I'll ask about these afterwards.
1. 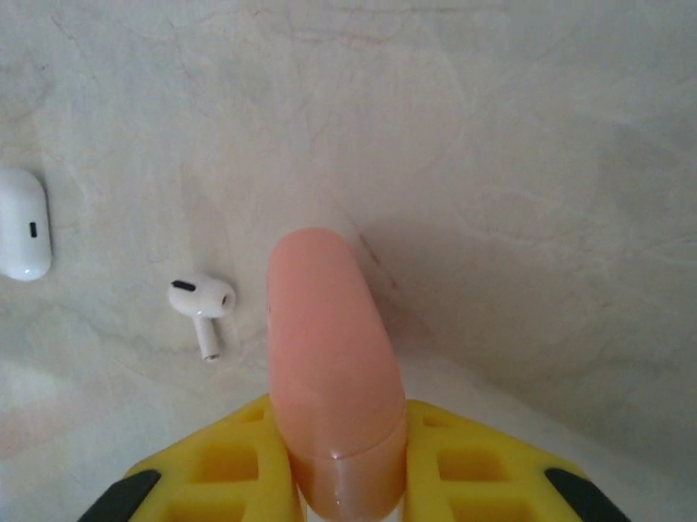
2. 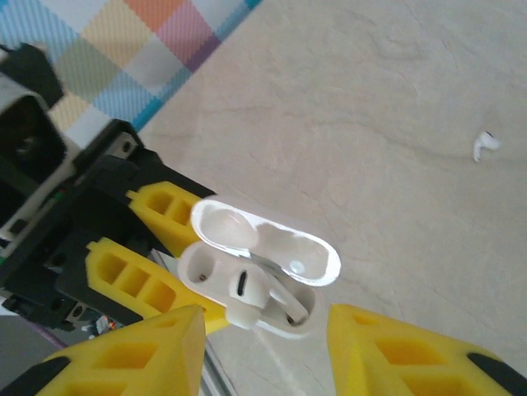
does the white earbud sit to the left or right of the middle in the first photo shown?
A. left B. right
A
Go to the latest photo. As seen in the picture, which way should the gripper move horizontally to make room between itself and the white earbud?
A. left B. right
A
